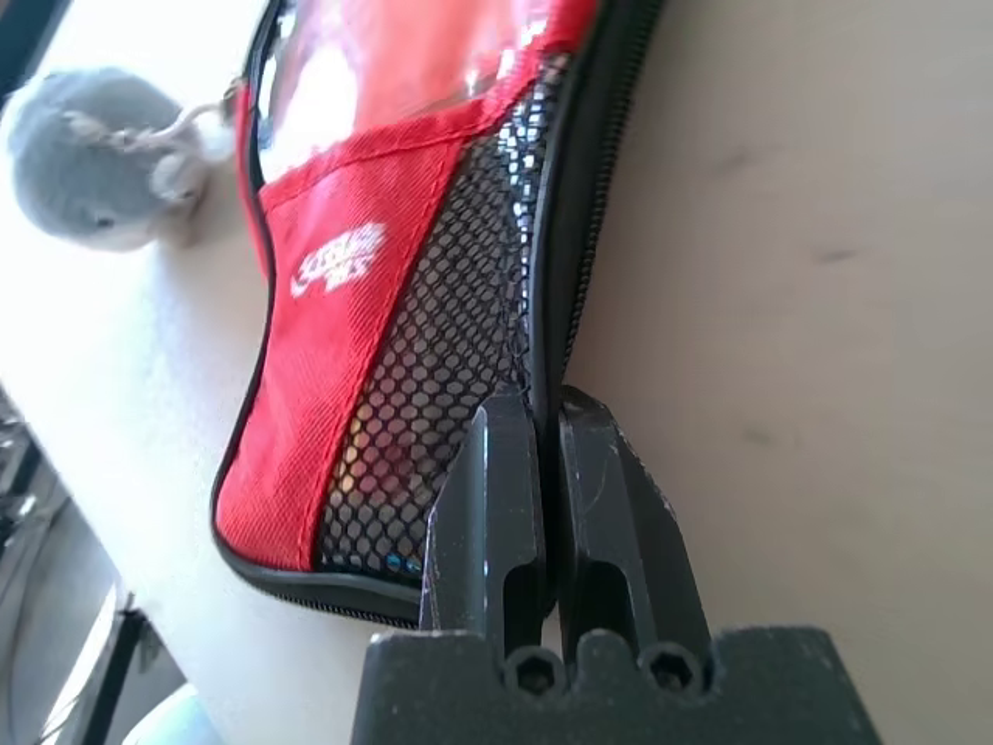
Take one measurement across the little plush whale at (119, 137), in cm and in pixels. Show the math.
Real size: about 6.9 cm
Edges: (102, 248), (130, 72)
Size in the image = sqrt((130 - 102)^2 + (248 - 72)^2) = 178 px
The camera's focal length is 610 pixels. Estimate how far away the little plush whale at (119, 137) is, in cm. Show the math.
Depth = focal length * real size / size in the image = 610 * 6.9 / 178 = 23.6 cm
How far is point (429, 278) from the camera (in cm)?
13.7
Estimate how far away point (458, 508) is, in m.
0.09
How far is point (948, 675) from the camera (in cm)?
9.8
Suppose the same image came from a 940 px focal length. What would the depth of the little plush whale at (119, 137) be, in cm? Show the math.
Depth = focal length * real size / size in the image = 940 * 6.9 / 178 = 36.4 cm
